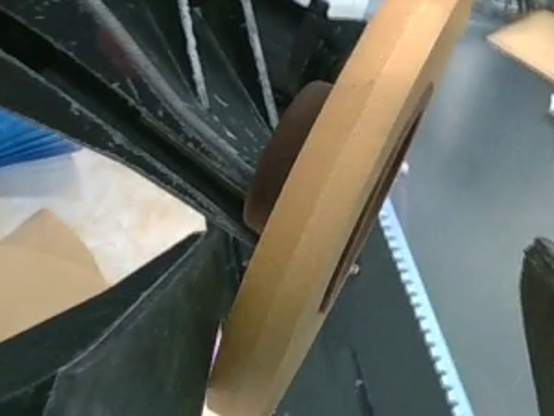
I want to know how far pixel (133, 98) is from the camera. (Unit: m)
0.167
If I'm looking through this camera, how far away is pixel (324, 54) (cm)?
47.2
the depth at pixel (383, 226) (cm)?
55.6
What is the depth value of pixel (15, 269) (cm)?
45.8
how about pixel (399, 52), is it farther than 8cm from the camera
Yep
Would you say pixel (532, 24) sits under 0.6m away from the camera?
Nope
